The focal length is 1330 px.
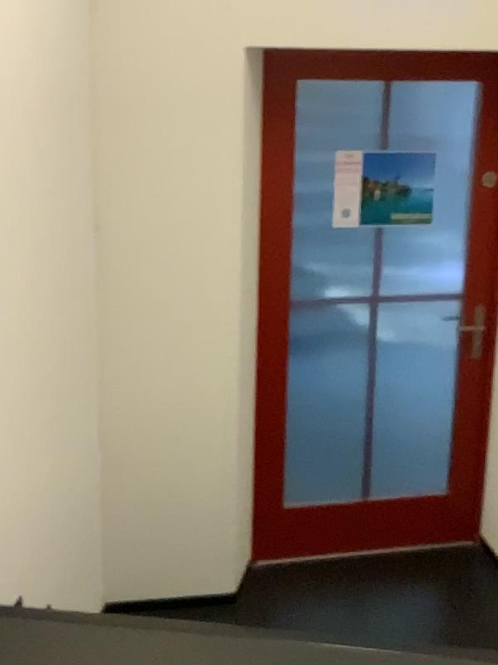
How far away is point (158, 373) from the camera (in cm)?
478

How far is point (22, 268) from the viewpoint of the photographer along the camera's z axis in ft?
12.7

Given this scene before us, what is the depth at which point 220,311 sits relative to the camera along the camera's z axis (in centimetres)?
481

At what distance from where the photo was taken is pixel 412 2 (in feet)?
15.1

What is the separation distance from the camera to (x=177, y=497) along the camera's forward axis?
16.3ft

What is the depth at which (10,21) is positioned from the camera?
3.71m

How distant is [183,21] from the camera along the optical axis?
14.6ft
